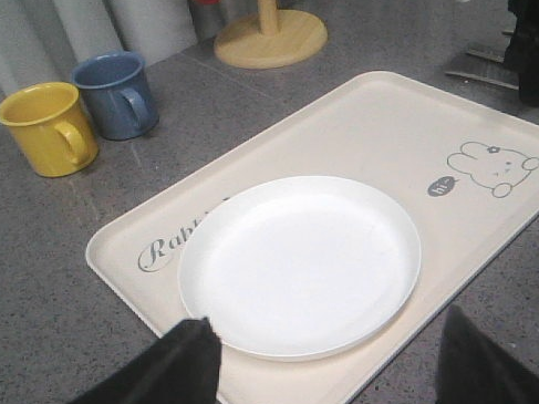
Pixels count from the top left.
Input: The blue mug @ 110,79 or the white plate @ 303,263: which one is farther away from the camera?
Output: the blue mug
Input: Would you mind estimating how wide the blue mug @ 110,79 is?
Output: ~6cm
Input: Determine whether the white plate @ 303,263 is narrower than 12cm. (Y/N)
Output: N
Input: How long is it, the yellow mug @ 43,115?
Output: ~9cm
